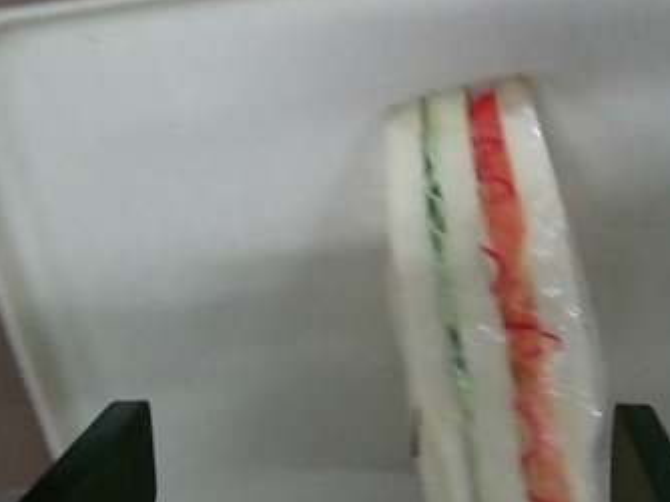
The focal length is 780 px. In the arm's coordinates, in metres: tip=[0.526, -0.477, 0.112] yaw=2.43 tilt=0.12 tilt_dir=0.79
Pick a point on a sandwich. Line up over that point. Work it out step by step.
Sandwich: pixel (492, 356)
Going straight down, the gripper lands at: (401, 307)
Error right in the picture: about 0.024 m
Error up in the picture: about -0.010 m
Picture right, in the arm's axes = (cos(yaw), sin(yaw)) = (cos(2.43), sin(2.43)) = (-0.757, 0.653)
Picture up, in the arm's axes = (-sin(yaw), cos(yaw)) = (-0.653, -0.757)
Move = error right * picture right + error up * picture up = 0.024 * (-0.757, 0.653) + (-0.010) * (-0.653, -0.757) = (-0.012, 0.023) m
New position = tip + move = (0.526, -0.477) + (-0.012, 0.023) = (0.514, -0.454) m
Length of the move = sqrt((-0.012)^2 + 0.023^2) = 0.026 m
Already lined up (within 0.02 m)? 0.026 >= 0.02, so no
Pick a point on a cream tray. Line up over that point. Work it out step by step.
Cream tray: pixel (163, 131)
Going straight down, the gripper lands at: (401, 307)
Error right in the picture: about -0.082 m
Error up in the picture: about 0.035 m
Picture right, in the arm's axes = (cos(yaw), sin(yaw)) = (cos(2.43), sin(2.43)) = (-0.757, 0.653)
Picture up, in the arm's axes = (-sin(yaw), cos(yaw)) = (-0.653, -0.757)
Move = error right * picture right + error up * picture up = -0.082 * (-0.757, 0.653) + 0.035 * (-0.653, -0.757) = (0.039, -0.080) m
New position = tip + move = (0.526, -0.477) + (0.039, -0.080) = (0.565, -0.557) m
Length of the move = sqrt(0.039^2 + (-0.080)^2) = 0.089 m
Already lined up (within 0.02 m)? 0.089 >= 0.02, so no
